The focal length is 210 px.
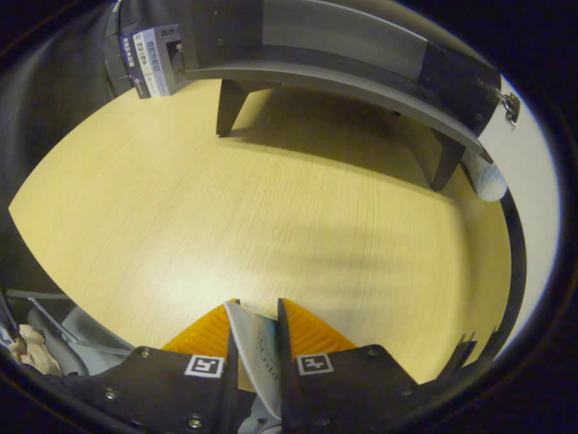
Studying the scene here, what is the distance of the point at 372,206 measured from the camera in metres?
0.22

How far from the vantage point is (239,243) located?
0.18 meters

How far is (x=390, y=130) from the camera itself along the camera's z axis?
319mm

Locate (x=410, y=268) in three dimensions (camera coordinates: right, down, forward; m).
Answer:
(0.132, 0.060, 0.189)

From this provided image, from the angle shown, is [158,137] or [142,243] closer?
[142,243]

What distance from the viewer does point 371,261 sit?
0.619ft

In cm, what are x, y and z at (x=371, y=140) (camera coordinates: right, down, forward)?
(13.1, -13.6, 28.8)

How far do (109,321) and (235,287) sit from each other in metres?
0.14

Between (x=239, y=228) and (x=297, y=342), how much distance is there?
0.13 m

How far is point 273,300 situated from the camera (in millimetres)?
160

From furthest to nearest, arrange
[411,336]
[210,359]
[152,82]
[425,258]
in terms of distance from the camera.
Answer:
[152,82], [425,258], [411,336], [210,359]

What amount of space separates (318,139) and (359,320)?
252 millimetres

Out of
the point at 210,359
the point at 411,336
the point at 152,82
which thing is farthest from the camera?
the point at 152,82

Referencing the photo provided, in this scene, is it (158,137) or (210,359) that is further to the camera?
(158,137)

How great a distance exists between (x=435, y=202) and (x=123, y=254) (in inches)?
15.46

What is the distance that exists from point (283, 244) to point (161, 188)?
0.16 meters

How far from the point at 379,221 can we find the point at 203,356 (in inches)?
8.27

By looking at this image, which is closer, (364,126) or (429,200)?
(429,200)

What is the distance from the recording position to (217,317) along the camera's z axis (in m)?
0.11

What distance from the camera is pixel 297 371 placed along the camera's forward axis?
60 millimetres

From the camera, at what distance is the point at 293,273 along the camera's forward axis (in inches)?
6.90

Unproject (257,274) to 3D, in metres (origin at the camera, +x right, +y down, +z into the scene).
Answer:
(-0.026, 0.057, 0.171)

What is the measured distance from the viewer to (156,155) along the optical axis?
23.2 cm
